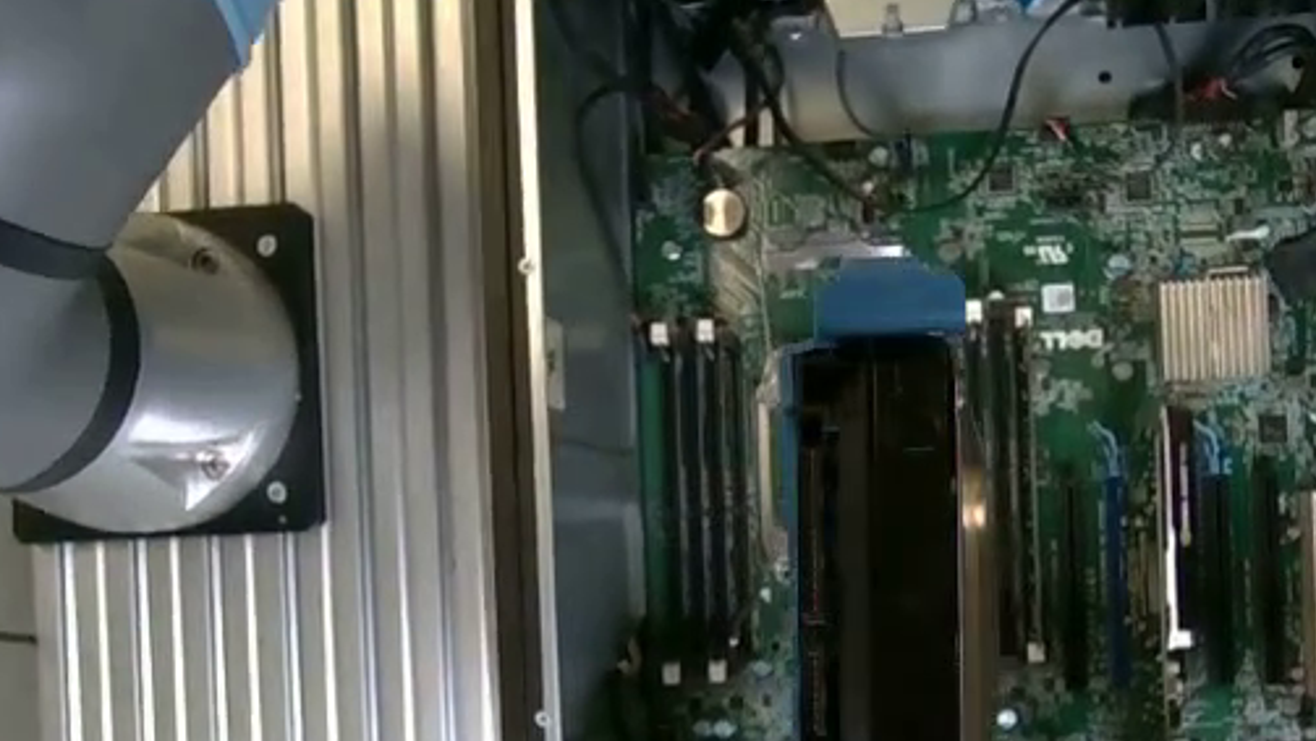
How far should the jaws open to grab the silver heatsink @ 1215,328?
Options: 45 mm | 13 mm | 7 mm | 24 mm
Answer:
45 mm
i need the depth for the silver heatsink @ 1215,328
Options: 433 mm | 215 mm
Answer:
433 mm
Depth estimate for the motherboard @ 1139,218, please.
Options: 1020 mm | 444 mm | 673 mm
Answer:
444 mm
